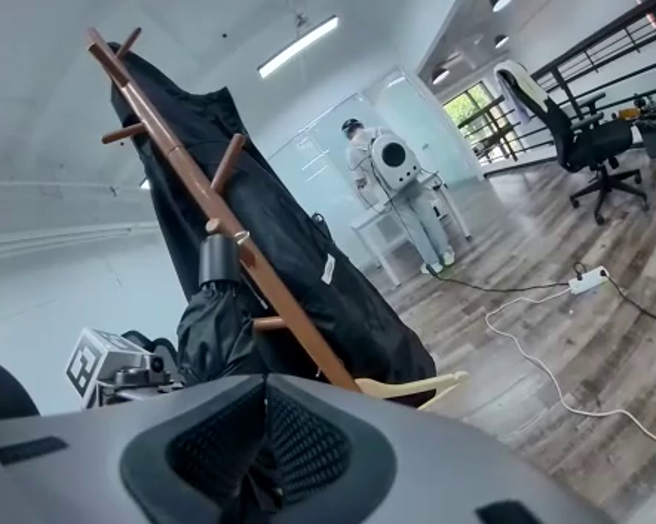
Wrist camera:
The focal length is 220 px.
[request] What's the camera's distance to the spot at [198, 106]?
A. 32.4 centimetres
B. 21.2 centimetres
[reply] A.
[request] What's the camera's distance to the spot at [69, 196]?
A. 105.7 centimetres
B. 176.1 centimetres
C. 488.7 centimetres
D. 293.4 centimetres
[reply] B.
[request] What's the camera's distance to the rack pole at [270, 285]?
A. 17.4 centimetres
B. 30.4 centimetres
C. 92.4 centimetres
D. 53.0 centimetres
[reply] B.
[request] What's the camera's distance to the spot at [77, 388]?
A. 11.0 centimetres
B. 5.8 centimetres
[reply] A.
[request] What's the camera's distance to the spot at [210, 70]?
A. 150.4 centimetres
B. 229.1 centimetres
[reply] B.
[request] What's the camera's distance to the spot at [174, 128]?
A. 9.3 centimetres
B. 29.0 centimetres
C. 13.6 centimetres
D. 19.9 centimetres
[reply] B.
